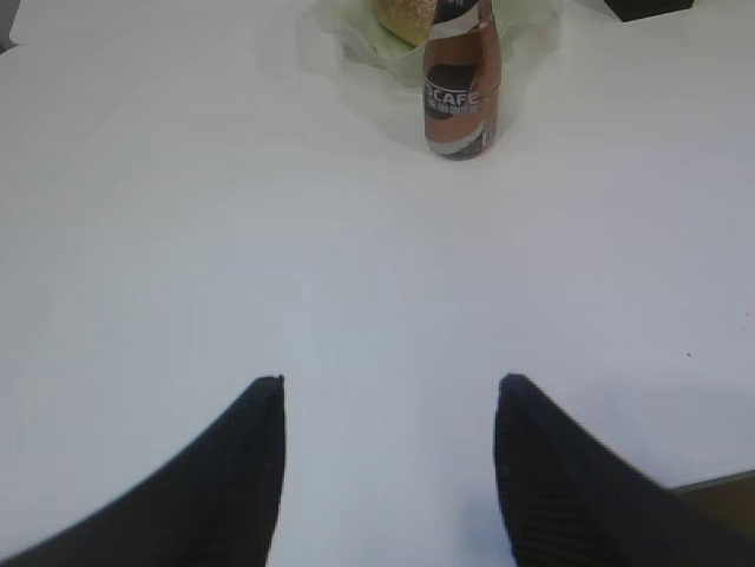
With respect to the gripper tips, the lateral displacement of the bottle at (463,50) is 5.3 cm right.
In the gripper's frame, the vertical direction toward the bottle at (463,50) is up.
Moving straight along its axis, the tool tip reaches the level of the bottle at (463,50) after 31.8 cm.
